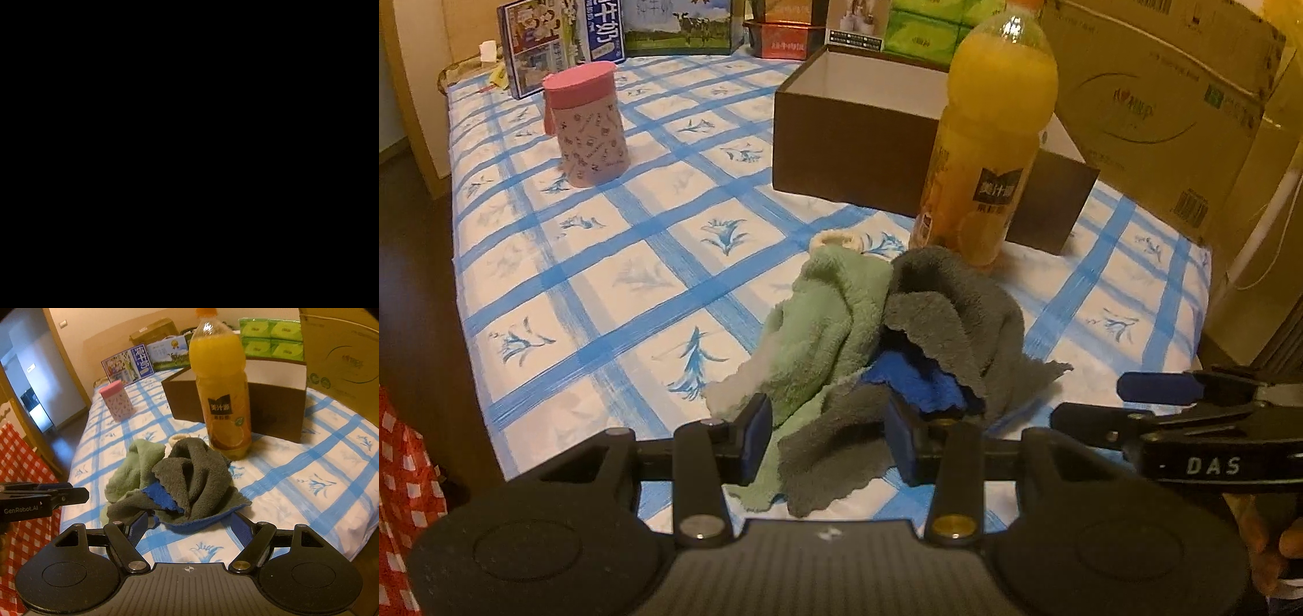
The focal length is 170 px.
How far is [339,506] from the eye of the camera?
0.199m

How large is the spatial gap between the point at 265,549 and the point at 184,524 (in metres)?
0.182

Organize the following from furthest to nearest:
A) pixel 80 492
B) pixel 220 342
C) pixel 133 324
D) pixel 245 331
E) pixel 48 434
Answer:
pixel 48 434 → pixel 133 324 → pixel 245 331 → pixel 220 342 → pixel 80 492

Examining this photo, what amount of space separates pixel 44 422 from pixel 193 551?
140.22 inches

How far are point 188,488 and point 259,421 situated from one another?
0.213 metres

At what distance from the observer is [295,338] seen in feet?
1.311

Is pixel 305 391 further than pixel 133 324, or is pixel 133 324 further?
pixel 133 324

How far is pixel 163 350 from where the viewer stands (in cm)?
87.1

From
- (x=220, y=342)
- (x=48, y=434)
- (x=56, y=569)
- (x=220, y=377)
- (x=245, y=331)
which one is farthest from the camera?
(x=48, y=434)

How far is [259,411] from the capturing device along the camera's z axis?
0.325 metres

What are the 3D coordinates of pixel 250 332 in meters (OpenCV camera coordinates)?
(0.241, -0.544, 0.505)

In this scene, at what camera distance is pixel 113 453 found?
457 mm

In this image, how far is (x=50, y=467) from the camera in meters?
1.251

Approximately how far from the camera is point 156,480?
290 millimetres

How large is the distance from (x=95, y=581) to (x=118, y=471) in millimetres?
265

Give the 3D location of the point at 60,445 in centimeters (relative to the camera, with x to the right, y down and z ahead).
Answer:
(-186.1, -37.9, 206.5)

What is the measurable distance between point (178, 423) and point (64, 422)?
3131mm

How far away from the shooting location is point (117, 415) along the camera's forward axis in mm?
570

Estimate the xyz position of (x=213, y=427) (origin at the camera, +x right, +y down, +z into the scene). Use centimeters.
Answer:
(4.2, -7.8, 30.0)

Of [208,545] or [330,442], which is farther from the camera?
[330,442]

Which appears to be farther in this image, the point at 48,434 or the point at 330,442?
the point at 48,434

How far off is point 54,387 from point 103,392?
2.750 metres

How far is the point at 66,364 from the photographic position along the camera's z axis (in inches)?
49.59
